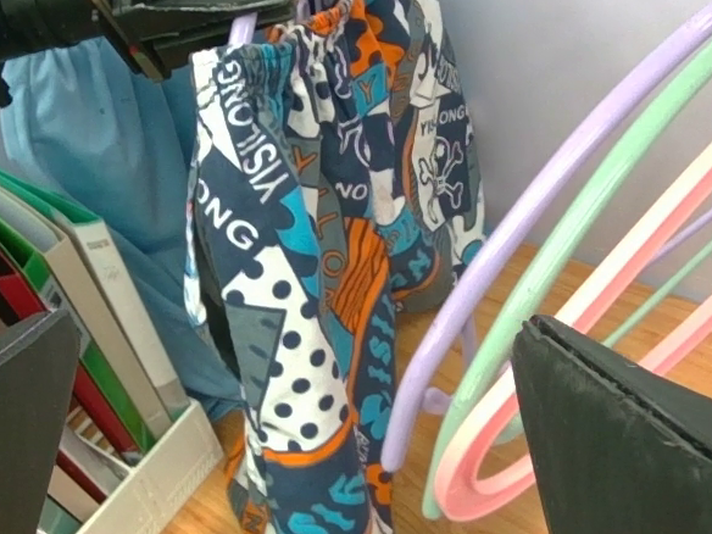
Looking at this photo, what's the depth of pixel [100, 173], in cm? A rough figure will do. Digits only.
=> 57
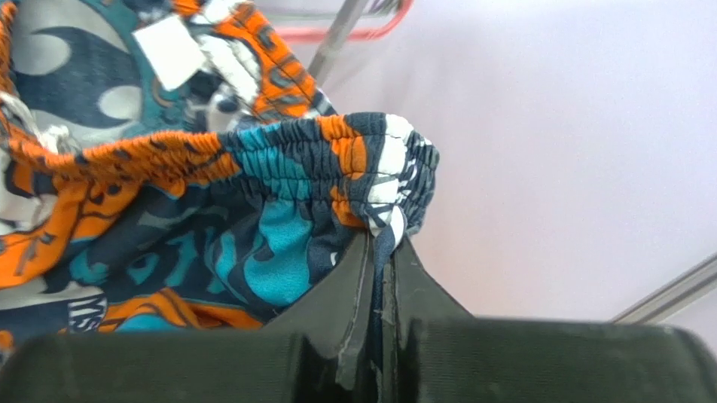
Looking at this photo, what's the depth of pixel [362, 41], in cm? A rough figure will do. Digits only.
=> 80
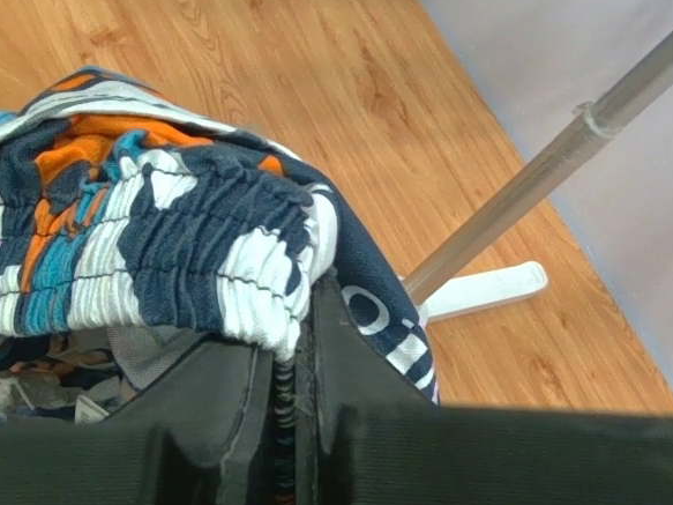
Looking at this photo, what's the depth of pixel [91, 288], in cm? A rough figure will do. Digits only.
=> 12
